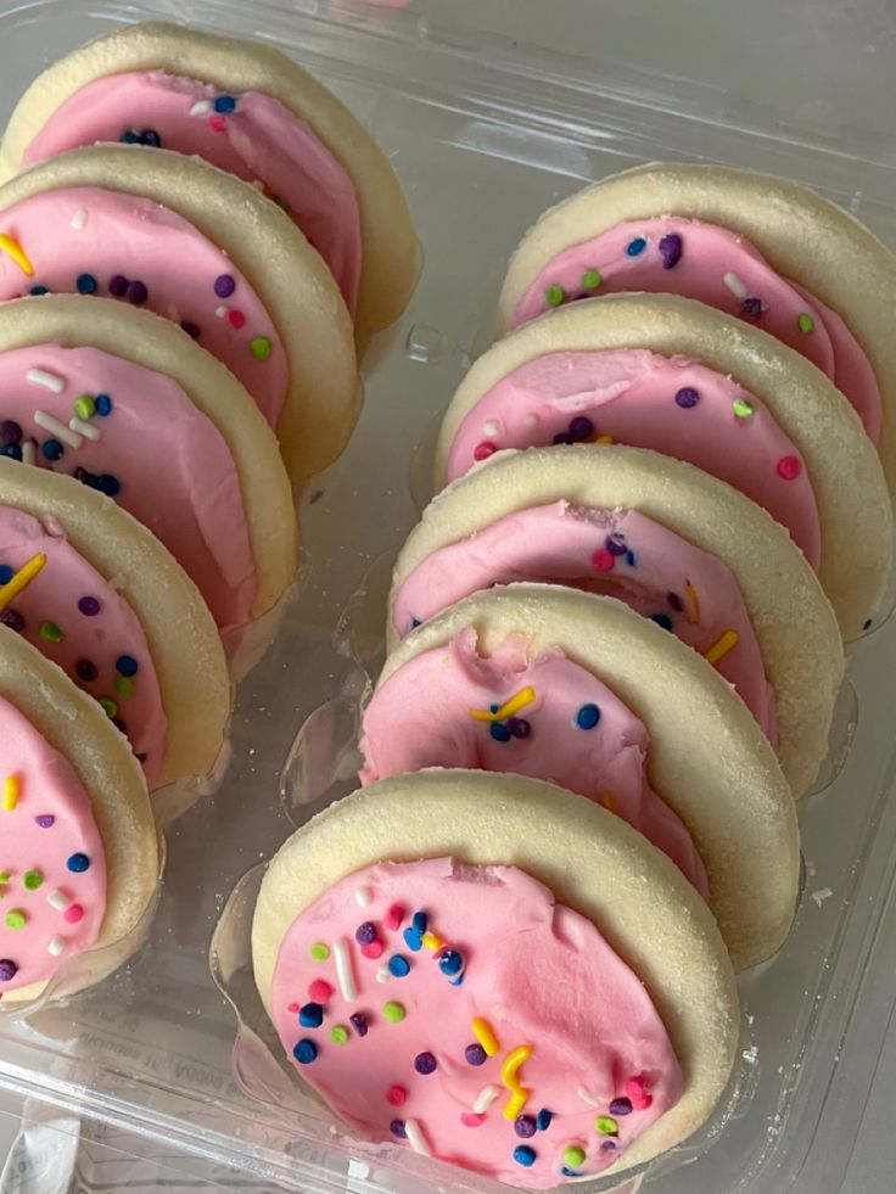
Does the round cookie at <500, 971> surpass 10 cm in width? No.
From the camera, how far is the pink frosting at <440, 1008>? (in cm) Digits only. 29.8
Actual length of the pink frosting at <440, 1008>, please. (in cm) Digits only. 5.7
